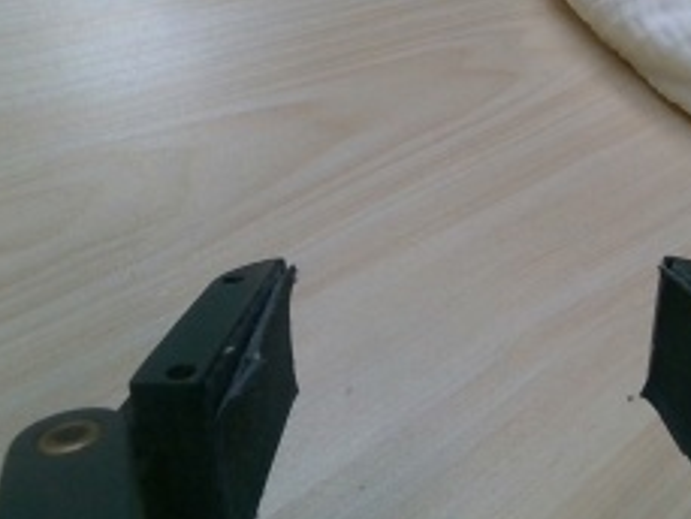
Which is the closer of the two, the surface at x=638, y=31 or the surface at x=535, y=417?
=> The surface at x=535, y=417 is closest.
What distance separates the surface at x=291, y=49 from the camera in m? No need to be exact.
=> It's 0.25 m away.
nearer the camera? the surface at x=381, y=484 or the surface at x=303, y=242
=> It's the surface at x=381, y=484.
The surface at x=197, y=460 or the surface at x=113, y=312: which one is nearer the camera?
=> The closer one is the surface at x=197, y=460.
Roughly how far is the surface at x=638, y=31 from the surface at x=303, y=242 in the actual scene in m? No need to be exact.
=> Close to 0.18 m.
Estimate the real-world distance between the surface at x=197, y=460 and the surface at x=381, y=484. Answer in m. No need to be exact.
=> Straight line: 0.09 m.
